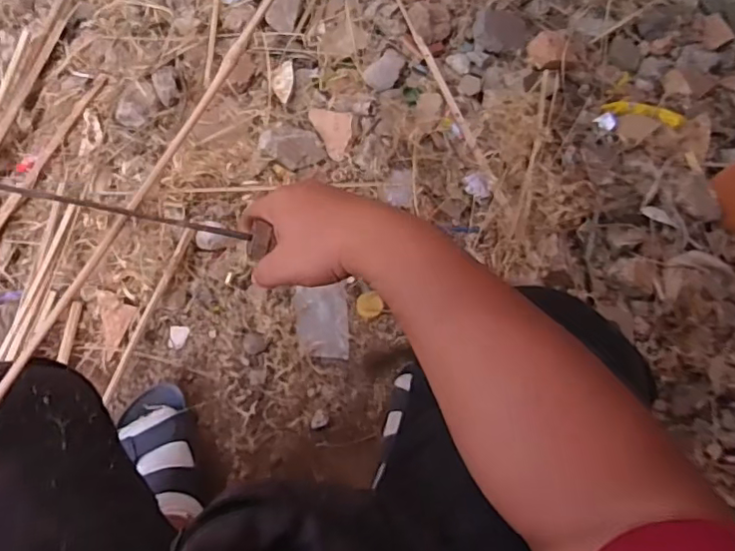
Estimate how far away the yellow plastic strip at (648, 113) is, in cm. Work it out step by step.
Edge pixels: (604, 105), (685, 122)
True size ~ 14.2 cm
Size in the image = sqrt((685 - 604)**2 + (122 - 105)**2) = 83 px
Focal length ~ 570 px
Depth = focal length * true size / size in the image = 570 * 14.2 / 83 = 97.5 cm
